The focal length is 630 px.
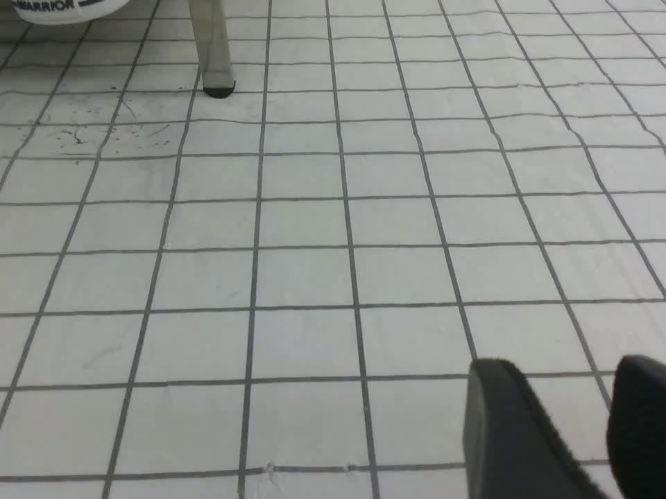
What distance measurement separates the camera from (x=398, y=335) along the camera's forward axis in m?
0.25

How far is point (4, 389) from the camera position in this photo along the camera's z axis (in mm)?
235

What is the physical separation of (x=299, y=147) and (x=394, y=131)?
0.06 m

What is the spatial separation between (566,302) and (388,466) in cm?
10.8

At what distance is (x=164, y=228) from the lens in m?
0.30

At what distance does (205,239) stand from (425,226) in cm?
10.4

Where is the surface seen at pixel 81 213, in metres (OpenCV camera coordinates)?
(-0.125, -0.018, 0.309)

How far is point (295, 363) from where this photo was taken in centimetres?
24.2

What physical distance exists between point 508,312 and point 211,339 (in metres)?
0.12

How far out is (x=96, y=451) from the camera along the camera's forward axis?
8.51 inches

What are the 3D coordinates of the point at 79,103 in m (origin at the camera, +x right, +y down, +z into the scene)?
(-0.155, -0.090, 0.384)

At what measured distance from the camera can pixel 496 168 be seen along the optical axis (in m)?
0.34

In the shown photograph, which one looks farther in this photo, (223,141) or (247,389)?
(223,141)

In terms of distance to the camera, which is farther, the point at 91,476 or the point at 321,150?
the point at 321,150

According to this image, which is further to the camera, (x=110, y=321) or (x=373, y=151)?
(x=373, y=151)

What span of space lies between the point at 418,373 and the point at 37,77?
0.32m

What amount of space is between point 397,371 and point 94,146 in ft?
0.72

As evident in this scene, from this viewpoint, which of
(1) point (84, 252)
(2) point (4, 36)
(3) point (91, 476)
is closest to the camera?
(3) point (91, 476)

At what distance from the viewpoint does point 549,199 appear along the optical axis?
1.037ft

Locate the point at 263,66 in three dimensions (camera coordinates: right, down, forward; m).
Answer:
(-0.046, -0.121, 0.418)

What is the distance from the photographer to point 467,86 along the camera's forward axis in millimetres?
397

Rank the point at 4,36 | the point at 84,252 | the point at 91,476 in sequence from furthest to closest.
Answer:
1. the point at 4,36
2. the point at 84,252
3. the point at 91,476

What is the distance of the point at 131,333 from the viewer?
0.829 ft
